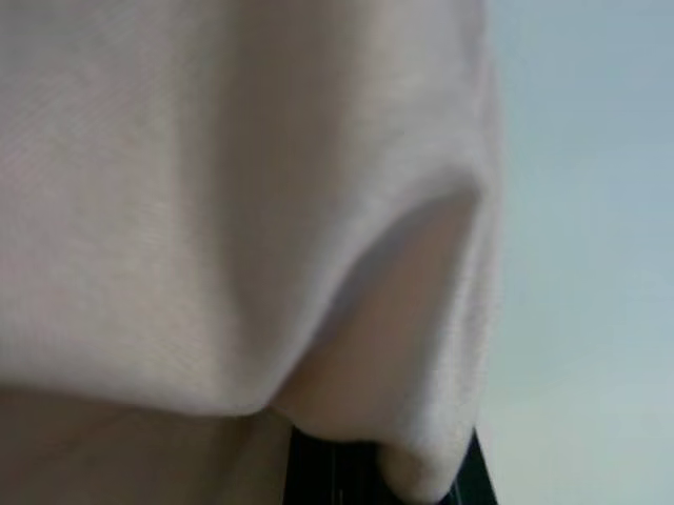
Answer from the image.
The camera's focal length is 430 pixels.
Weighing the point at (452, 459) against the point at (23, 310) for camera distance, the nearer is the point at (452, 459).
The point at (39, 135) appears at a camera distance of 10.8 cm.
Along the camera's viewing axis, the point at (78, 115) is 11.2 cm out.
The point at (17, 284) appears at a camera distance of 10.0 cm.
In this image, the depth of the point at (23, 322) is roughly 9.7 cm.
Relative to the camera, the point at (56, 331) sits at a depth of 9.9 cm.
